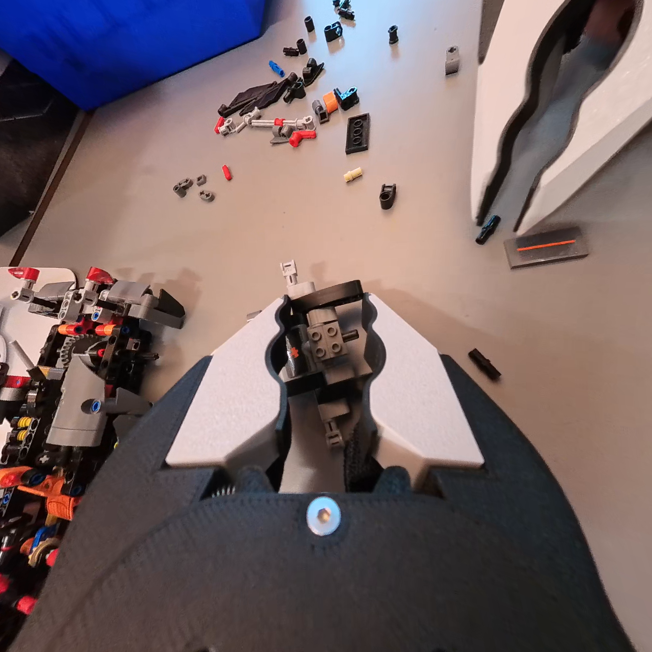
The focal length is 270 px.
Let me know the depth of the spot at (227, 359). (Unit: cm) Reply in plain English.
The camera is separated from the spot at (227, 359) by 9.1 centimetres.
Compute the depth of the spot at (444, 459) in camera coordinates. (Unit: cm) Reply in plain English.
In this image, the depth of the spot at (444, 459) is roughly 6.2 centimetres.
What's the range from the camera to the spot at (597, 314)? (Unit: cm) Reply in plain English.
The spot at (597, 314) is at a depth of 12.4 centimetres.
